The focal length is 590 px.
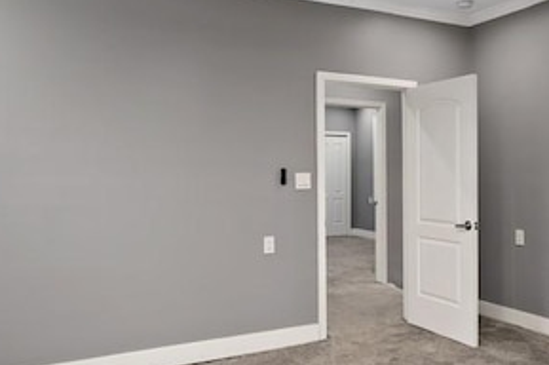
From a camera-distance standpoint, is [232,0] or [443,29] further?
[443,29]

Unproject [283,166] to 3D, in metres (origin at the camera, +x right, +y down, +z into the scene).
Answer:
(0.09, -0.12, 4.40)

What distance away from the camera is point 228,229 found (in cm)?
424

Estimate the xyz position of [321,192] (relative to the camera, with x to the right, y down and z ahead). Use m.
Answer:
(0.37, 0.08, 4.48)

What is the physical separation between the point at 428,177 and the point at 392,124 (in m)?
1.90

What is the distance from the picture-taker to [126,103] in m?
3.97

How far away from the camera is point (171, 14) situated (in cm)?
409

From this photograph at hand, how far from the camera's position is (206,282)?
13.7 ft

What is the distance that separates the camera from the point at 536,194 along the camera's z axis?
174 inches

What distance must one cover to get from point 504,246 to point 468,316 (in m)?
0.88

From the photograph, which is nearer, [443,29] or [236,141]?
[236,141]

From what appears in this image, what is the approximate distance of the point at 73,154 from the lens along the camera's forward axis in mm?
3845

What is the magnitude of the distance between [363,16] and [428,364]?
2710 mm

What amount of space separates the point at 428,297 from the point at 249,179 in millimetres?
1738

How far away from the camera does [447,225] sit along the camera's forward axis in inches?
173

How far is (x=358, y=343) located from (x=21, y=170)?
2547 millimetres

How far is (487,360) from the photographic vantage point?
383 centimetres

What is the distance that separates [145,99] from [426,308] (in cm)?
268

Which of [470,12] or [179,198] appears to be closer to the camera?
[179,198]

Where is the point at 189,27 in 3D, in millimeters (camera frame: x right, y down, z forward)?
(-560, -1053, 4135)

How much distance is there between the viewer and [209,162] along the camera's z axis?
4.18 meters
